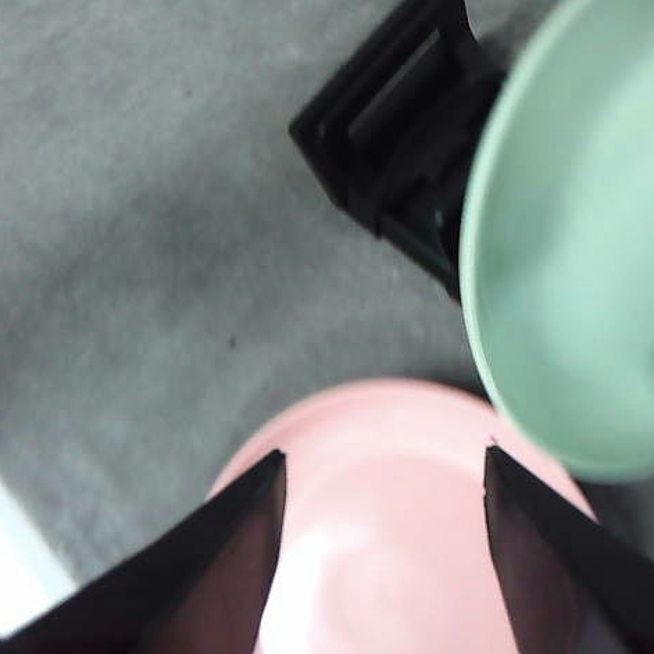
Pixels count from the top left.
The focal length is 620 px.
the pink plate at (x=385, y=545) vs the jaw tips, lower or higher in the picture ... lower
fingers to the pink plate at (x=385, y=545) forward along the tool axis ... 15 cm
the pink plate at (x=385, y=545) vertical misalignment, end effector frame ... down by 15 cm
